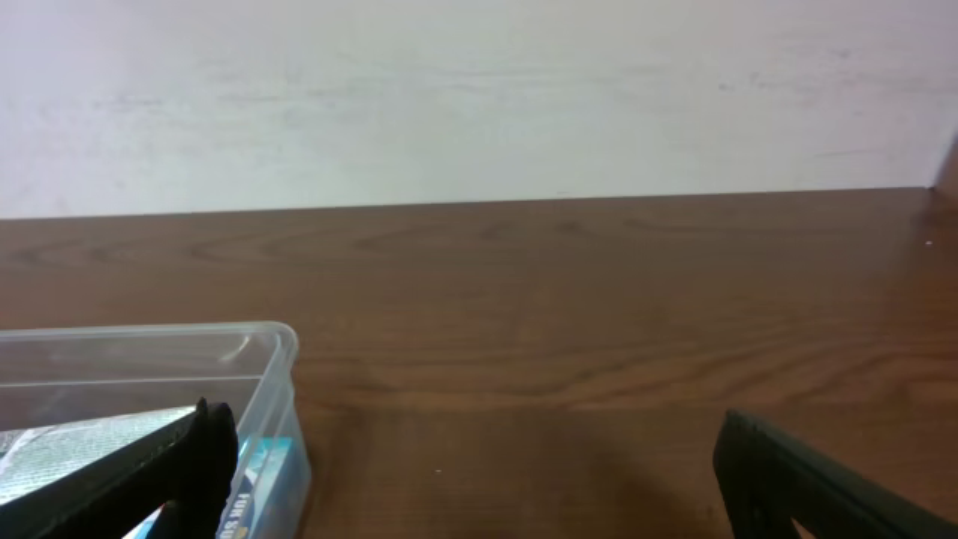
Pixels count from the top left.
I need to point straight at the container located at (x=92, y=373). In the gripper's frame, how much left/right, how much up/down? Move 8.8 in left and 4.0 in down.
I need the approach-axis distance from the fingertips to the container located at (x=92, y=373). Still 6.1 in.
